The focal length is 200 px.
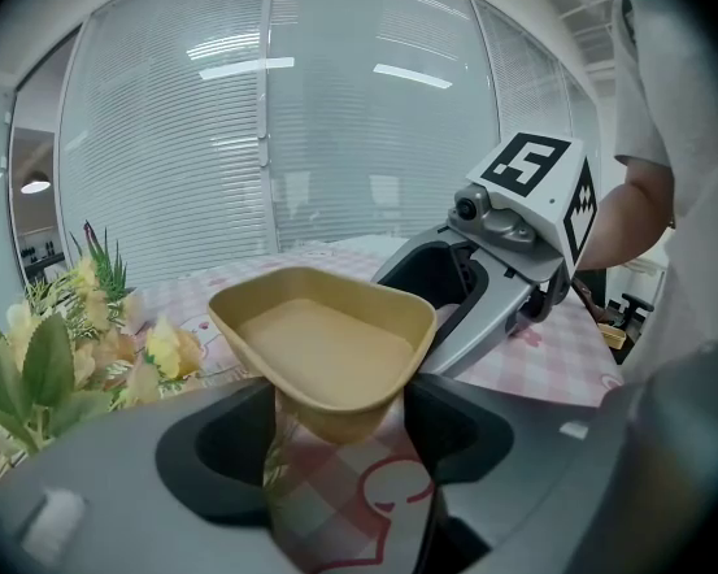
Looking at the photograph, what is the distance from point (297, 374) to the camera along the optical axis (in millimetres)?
111

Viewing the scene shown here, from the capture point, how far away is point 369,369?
4.61 inches

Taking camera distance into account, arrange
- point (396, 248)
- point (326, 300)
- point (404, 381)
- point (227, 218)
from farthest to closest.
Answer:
1. point (227, 218)
2. point (396, 248)
3. point (326, 300)
4. point (404, 381)

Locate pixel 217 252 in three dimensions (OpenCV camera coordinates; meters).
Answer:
(-0.530, -0.128, 0.622)

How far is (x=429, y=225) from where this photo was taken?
829 mm

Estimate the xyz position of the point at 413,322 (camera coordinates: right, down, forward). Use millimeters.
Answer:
(36, 23, 126)

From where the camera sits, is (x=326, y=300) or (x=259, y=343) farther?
(x=326, y=300)

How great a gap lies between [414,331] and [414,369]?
39mm

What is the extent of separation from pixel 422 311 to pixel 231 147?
78.5 cm

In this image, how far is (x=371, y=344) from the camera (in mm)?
131

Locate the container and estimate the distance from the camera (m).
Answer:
(326, 347), 0.129 m

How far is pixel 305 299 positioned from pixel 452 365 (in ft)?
0.404

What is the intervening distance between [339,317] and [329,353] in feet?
0.106

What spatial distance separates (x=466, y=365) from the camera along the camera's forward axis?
0.334 feet

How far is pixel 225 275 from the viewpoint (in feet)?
1.091

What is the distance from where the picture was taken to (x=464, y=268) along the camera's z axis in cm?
16.4

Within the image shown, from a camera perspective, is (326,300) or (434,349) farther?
(326,300)

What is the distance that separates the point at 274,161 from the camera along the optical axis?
56.5 cm
